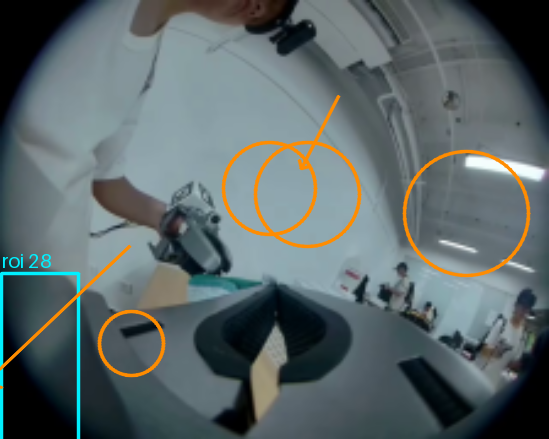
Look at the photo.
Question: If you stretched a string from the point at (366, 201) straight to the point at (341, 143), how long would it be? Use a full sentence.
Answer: As the crow flies, the point at (366, 201) to the point at (341, 143) is 90.4 cm.

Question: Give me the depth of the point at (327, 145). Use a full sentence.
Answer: The photo places the point at (327, 145) at a depth of 106.0 cm.

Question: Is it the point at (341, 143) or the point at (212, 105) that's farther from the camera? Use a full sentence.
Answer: When the point at (341, 143) and the point at (212, 105) are compared by camera distance, the farther is the point at (341, 143).

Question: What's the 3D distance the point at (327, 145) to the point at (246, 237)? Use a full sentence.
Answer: The estimated distance from the point at (246, 237) to the point at (327, 145) is 107.5 cm.

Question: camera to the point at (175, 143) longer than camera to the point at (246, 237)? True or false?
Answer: false

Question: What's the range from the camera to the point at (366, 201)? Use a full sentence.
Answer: From where the picture was taken, the point at (366, 201) is about 159.6 cm away.

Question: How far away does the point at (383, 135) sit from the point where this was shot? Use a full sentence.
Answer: Measured from the camera, the point at (383, 135) is 158.2 cm away.

